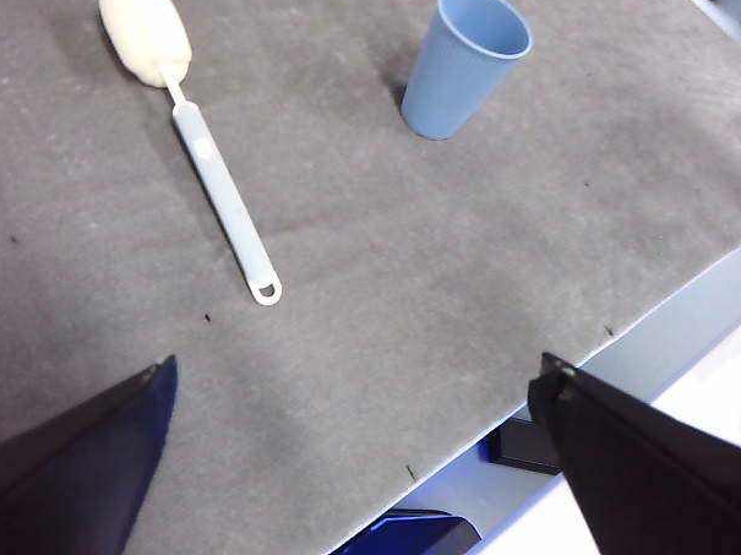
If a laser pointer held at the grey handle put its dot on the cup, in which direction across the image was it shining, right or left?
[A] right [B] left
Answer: A
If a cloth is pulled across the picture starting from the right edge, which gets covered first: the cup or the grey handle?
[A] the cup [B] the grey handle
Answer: A
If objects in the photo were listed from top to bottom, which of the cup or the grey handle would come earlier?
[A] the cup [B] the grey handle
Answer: A
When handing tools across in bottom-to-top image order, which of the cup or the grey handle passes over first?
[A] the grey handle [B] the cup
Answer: A
